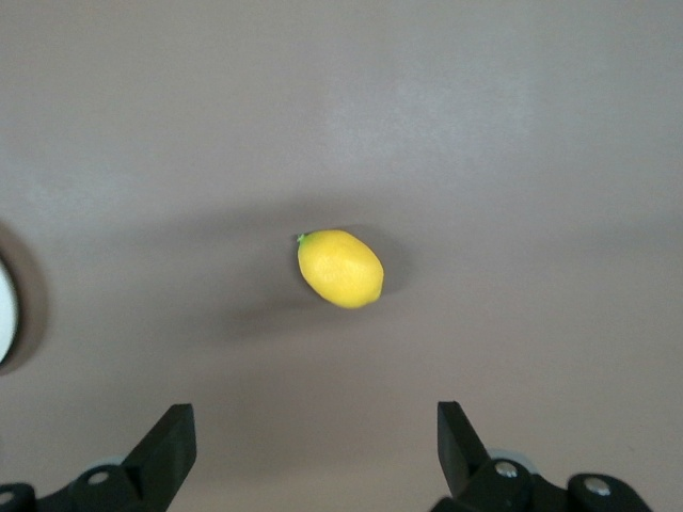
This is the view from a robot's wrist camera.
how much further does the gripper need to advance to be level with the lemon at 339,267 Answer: roughly 22.0 centimetres
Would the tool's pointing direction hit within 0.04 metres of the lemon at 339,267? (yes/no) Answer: yes
